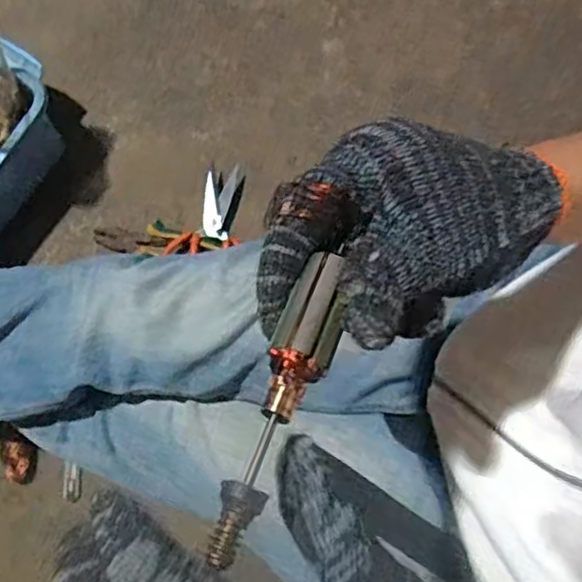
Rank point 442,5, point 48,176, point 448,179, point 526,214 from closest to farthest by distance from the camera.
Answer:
point 448,179
point 526,214
point 48,176
point 442,5

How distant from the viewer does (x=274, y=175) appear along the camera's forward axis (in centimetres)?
89.1

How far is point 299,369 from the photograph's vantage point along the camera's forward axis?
0.215m

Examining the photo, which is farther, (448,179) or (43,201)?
(43,201)

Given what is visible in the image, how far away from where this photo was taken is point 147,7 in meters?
0.896

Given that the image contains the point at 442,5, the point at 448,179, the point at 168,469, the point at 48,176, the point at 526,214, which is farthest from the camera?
the point at 442,5

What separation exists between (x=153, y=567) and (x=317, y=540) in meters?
0.062

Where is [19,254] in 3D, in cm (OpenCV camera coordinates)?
(-38.2, -5.1, 86.4)

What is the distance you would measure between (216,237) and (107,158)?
0.198m

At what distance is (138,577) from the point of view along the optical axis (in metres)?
0.170

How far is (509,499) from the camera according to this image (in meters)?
0.356

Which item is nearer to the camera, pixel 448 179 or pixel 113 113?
pixel 448 179

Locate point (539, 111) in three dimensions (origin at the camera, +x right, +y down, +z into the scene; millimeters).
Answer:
(348, -256, 958)

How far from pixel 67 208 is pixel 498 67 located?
64.7 centimetres

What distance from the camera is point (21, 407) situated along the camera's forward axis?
0.601m

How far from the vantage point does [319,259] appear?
9.19 inches

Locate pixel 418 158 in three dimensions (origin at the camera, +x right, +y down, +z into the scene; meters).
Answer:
(0.045, -0.048, 0.238)

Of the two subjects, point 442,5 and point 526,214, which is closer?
point 526,214

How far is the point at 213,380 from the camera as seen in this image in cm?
56.9

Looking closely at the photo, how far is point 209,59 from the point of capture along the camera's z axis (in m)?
0.896

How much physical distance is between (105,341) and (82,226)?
0.350m

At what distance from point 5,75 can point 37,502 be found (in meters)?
0.541

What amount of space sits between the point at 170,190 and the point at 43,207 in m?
0.177
